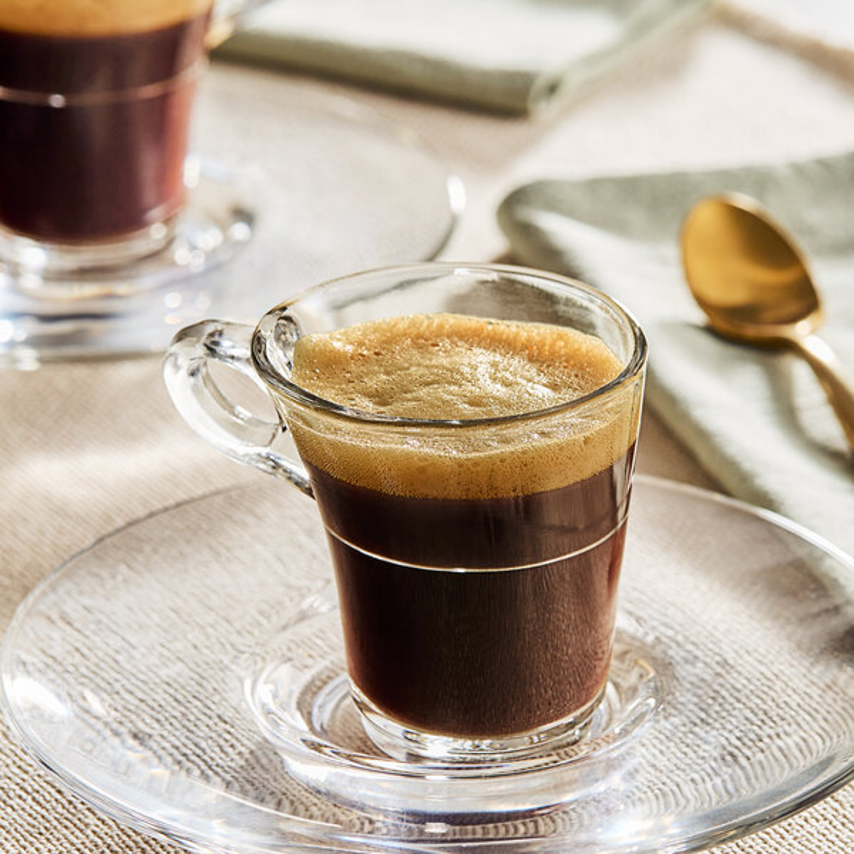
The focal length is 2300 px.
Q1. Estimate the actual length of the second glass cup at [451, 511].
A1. 8.0cm.

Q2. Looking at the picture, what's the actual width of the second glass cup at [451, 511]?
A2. 5.3cm.

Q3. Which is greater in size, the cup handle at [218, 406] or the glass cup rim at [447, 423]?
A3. The glass cup rim.

